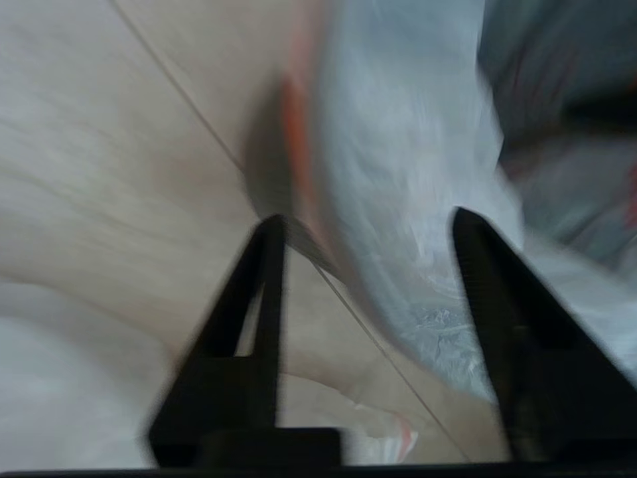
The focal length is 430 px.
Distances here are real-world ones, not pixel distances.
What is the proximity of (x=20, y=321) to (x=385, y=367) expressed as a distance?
1.317 ft

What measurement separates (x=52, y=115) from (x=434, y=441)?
0.598 metres

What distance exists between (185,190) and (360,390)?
32.3cm

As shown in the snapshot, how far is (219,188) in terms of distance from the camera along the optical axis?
454 millimetres

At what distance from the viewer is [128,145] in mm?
420

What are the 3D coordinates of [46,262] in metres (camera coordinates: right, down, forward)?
(-0.249, 0.022, 0.401)

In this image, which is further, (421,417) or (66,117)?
(421,417)

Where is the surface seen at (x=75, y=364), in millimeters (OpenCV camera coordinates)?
(-225, 116, 406)

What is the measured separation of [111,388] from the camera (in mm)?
415

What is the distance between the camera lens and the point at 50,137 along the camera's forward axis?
1.298 feet

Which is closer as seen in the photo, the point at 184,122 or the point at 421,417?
the point at 184,122

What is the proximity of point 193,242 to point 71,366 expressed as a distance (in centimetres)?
15.8

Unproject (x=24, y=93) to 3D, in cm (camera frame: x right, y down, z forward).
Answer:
(-25.6, -12.7, 38.6)

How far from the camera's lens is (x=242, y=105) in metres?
0.449

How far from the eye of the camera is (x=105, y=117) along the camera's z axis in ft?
1.348

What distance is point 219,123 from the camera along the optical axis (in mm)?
443

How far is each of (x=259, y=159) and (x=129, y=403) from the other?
273mm

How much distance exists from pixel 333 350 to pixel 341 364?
23 mm

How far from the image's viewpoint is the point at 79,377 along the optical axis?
406 mm

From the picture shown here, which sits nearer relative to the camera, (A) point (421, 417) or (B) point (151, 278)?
(B) point (151, 278)

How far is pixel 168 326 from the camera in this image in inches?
17.23
